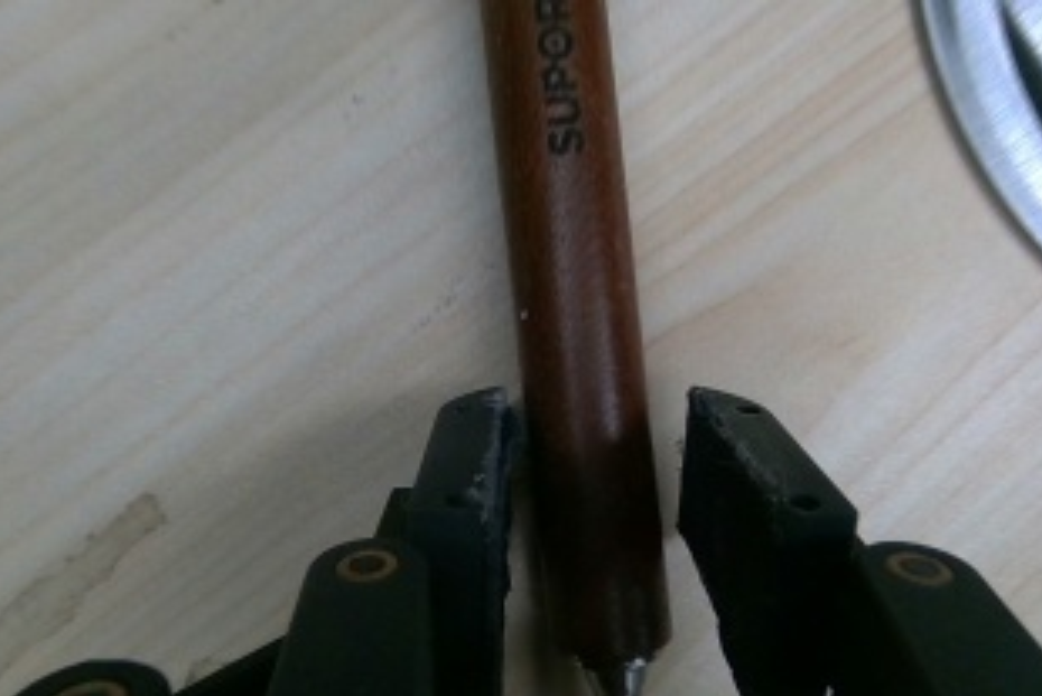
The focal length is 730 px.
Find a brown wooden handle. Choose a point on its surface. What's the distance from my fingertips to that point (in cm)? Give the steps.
Where the fingertips would meet: pixel (597, 452), depth ≈ 11.4 cm
Brown wooden handle: pixel (546, 35), depth ≈ 10.4 cm
Ahead = object depth − fingertip depth = 10.4 − 11.4 = -1.0 cm
Right of the fingertips ≈ -0.8 cm
Down from the fingertips ≈ -6.0 cm
Total distance = √(ahead² + right² + down²) = √((-1.0)² + (-0.8)² + (-6.0)²) = 6.1 cm
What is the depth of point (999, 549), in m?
0.119
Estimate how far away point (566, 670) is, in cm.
11.7
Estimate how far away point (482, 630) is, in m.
0.075
